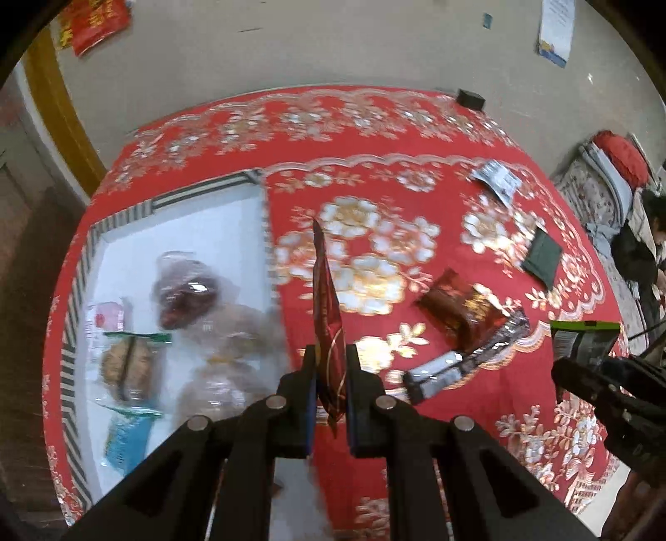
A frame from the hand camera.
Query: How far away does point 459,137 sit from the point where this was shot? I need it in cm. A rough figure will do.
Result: 35 cm
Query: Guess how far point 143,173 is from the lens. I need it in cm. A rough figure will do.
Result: 29 cm
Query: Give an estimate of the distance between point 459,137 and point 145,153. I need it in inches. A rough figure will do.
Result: 22 in
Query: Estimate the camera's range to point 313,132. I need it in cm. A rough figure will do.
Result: 32 cm
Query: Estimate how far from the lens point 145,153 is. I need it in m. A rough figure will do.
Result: 0.32 m
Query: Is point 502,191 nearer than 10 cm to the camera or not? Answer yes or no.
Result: no
